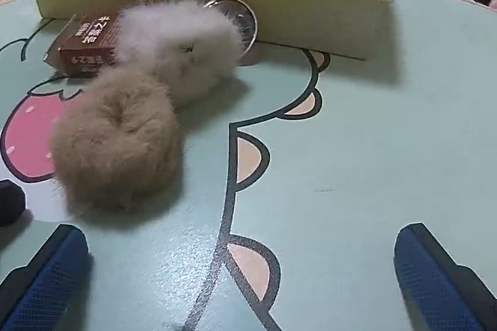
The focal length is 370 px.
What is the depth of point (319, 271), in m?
0.108
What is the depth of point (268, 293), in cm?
10.2
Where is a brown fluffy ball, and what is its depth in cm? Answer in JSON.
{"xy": [117, 136], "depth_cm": 11.5}
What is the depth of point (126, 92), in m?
0.125
